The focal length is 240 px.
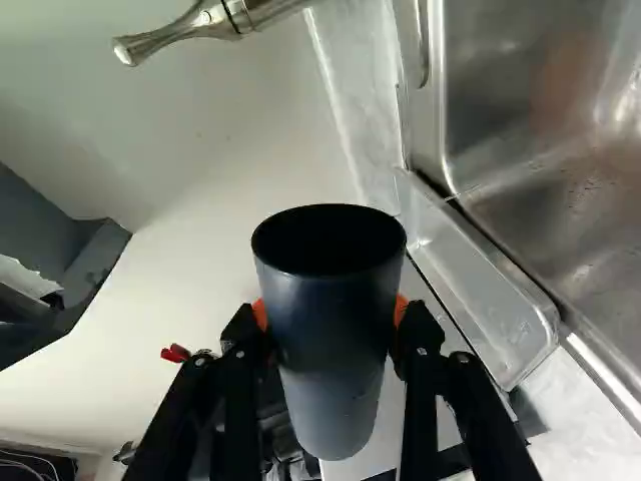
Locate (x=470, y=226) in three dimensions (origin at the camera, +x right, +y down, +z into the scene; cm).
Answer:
(16.4, -2.7, 27.9)

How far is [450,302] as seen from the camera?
45.2 cm

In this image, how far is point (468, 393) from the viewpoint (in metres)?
0.10

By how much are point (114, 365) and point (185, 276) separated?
447 millimetres

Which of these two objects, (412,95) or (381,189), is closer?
(412,95)

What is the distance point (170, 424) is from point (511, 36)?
0.39 m

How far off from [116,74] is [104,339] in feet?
2.10

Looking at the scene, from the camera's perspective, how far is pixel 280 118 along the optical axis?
379 millimetres

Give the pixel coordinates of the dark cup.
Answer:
(332, 331)

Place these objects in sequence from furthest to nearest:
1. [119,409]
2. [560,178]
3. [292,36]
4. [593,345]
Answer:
1. [119,409]
2. [292,36]
3. [560,178]
4. [593,345]

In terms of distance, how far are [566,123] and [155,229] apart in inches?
25.82

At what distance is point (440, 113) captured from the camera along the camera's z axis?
277 millimetres

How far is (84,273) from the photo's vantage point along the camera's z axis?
335mm

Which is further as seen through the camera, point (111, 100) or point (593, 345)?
point (111, 100)

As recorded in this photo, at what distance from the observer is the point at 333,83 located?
34.3cm

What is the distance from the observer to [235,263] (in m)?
0.55

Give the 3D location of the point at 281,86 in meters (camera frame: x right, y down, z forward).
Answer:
(-0.070, -0.240, 0.351)

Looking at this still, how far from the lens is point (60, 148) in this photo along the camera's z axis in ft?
1.11
